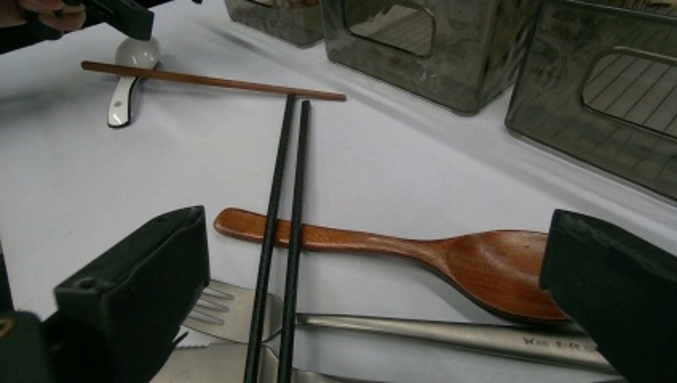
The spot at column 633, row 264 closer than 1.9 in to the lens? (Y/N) N
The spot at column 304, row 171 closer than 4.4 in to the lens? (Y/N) N
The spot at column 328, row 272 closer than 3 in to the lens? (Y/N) N
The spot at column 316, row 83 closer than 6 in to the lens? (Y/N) N
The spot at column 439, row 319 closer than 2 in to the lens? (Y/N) N
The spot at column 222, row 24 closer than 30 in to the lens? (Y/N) Y
